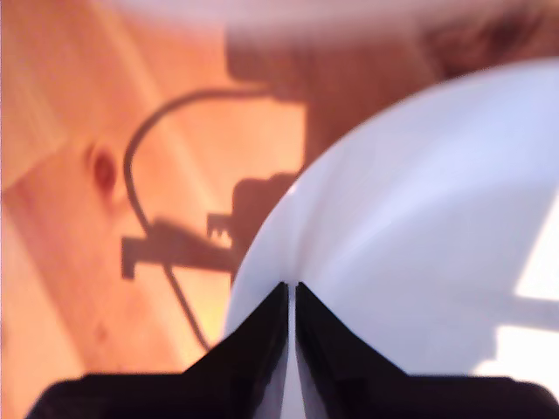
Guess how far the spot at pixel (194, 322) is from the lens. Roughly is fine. 6 inches
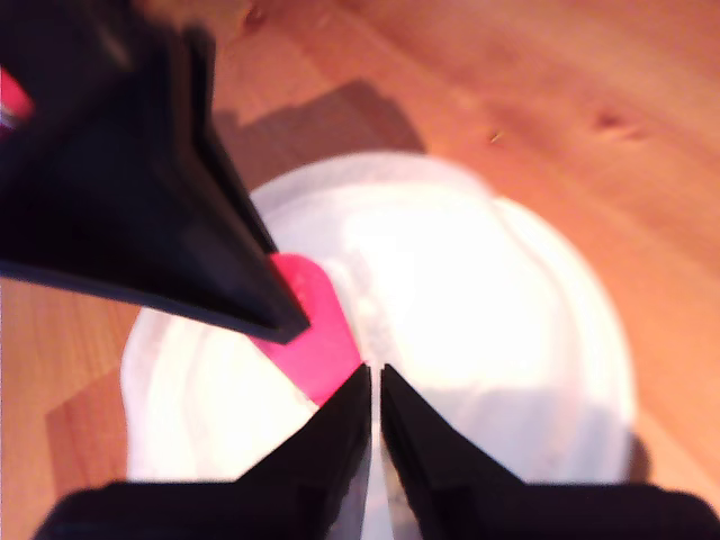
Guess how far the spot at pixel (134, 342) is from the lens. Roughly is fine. 10 inches
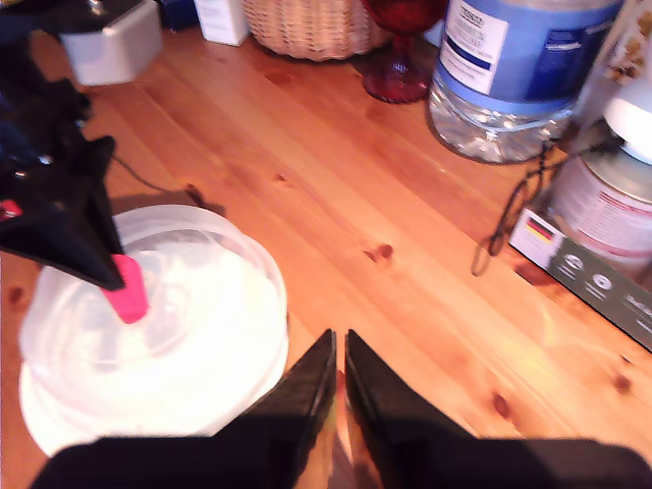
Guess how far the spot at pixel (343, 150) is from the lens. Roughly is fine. 21 inches
